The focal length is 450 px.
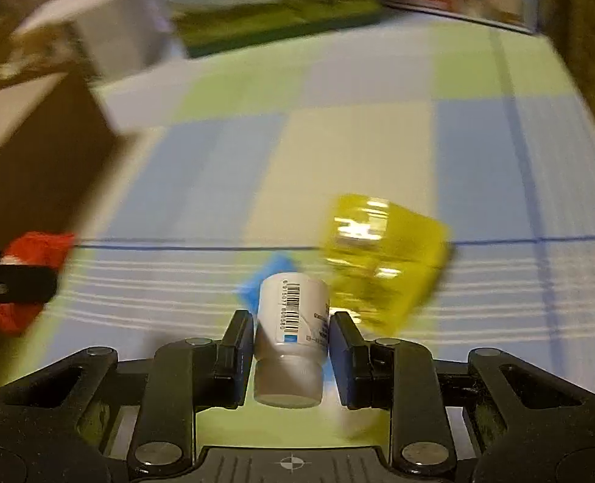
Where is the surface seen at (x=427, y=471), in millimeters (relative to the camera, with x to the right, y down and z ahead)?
(18, 32, 56)

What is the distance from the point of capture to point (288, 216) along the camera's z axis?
1.181 ft

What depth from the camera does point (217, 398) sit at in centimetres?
9.6

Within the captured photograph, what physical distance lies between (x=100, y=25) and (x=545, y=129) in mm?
569

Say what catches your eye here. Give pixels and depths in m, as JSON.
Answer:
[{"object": "small white bottle", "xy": [291, 337], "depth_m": 0.136}, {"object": "red packet", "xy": [40, 249], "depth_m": 0.213}]

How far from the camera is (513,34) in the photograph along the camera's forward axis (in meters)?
0.46

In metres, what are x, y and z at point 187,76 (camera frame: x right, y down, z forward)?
(-0.146, -0.217, 0.562)

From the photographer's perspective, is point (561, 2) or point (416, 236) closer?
point (416, 236)

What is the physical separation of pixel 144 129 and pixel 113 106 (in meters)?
0.11

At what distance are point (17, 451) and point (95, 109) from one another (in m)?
0.47

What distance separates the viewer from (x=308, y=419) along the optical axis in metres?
0.25

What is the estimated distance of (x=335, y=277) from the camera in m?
0.30

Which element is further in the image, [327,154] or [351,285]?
[327,154]

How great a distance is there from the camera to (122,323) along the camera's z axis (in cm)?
32.8

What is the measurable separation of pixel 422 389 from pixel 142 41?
0.67m

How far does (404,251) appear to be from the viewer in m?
0.28

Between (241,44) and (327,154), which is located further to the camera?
(241,44)

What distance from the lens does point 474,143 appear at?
0.36 meters
